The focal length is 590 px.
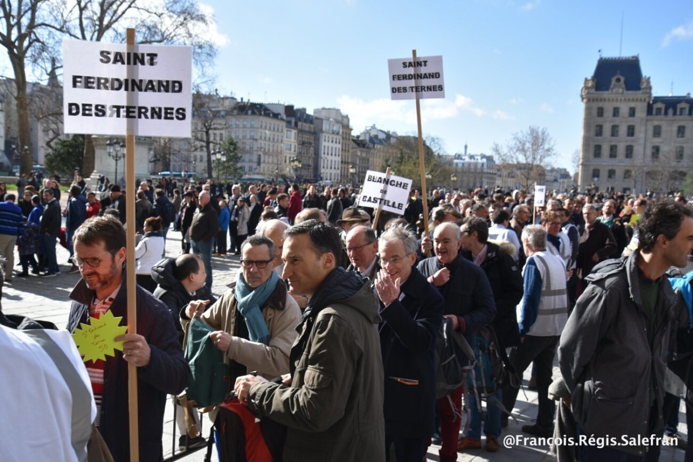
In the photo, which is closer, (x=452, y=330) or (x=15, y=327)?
(x=15, y=327)

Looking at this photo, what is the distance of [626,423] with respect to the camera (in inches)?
117

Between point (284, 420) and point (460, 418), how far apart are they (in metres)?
2.15

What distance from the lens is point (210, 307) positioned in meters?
3.76

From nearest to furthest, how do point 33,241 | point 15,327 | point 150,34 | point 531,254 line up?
point 15,327
point 531,254
point 33,241
point 150,34

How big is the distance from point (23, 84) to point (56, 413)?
38.0 m

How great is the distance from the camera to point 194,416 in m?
3.70

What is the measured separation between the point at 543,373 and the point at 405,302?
223 cm

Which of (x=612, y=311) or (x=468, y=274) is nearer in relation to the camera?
(x=612, y=311)

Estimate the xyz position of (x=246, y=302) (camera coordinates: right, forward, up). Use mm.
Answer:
(-578, 3385, -411)

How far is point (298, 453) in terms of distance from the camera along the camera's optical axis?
243 centimetres

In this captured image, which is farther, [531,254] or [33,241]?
[33,241]

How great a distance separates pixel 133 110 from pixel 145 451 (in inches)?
65.5

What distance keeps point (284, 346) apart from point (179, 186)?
4153 centimetres

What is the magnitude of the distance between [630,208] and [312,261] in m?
12.7

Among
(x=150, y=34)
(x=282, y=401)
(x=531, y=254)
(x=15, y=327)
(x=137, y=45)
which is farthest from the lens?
(x=150, y=34)

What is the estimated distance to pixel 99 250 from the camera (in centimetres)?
279

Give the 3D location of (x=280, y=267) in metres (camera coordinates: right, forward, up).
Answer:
(-0.61, 5.40, -0.33)

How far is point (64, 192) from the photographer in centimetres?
3700

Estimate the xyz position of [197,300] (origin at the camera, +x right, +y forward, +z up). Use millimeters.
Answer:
(-1063, 4195, -497)

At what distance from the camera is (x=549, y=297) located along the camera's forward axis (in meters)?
5.18

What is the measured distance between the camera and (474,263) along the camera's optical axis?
4.63 m

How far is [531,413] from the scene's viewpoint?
5.61 meters
